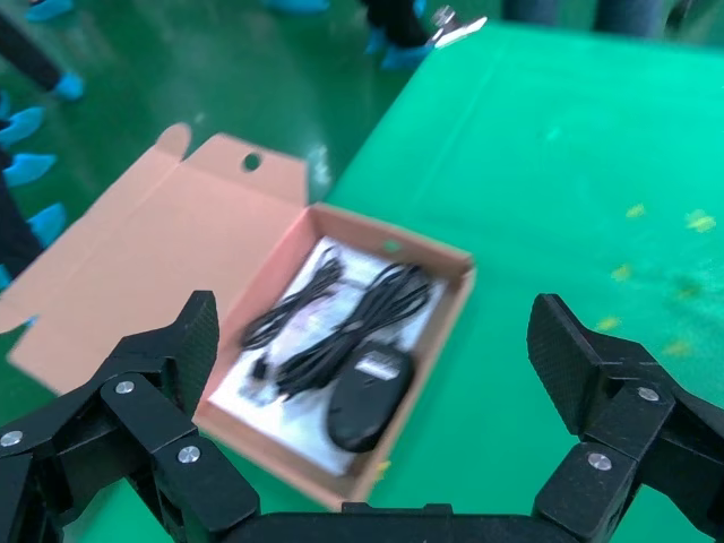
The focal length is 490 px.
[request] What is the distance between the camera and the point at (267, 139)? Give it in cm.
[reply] 177.9 cm
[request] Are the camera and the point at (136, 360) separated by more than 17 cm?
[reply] nope
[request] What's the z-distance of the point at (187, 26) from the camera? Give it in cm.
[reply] 230.0 cm
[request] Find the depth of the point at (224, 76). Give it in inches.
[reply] 80.0 in
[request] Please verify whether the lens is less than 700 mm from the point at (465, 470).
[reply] yep
